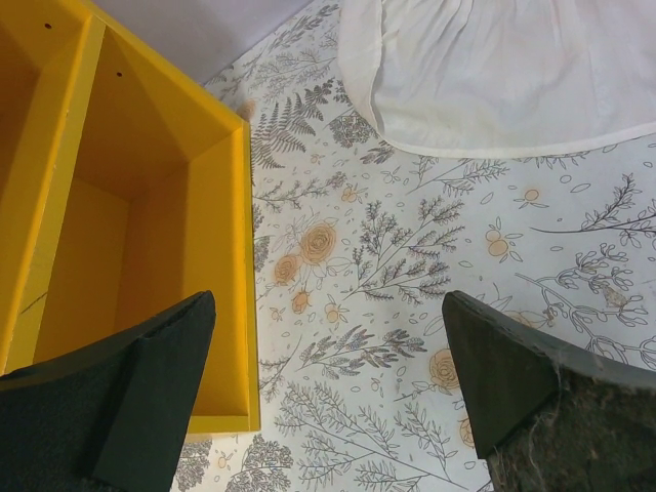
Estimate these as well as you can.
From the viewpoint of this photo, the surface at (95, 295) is 47.4 cm away.
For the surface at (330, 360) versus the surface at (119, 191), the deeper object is the surface at (119, 191).
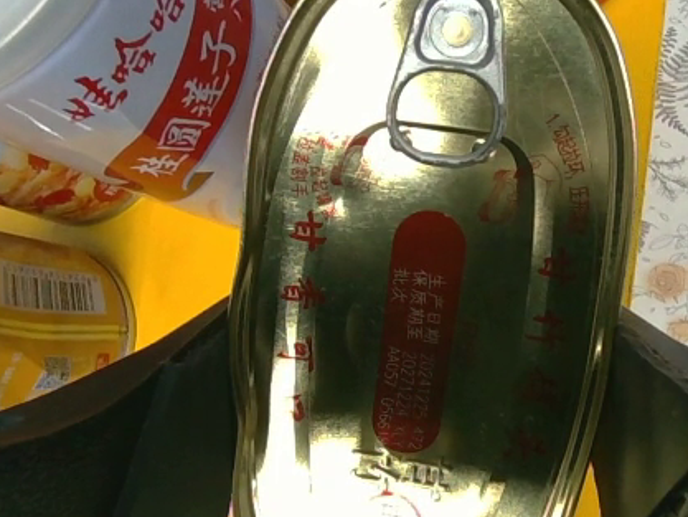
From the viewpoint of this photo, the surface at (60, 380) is 19.4 cm away.
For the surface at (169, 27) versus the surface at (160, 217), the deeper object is the surface at (160, 217).
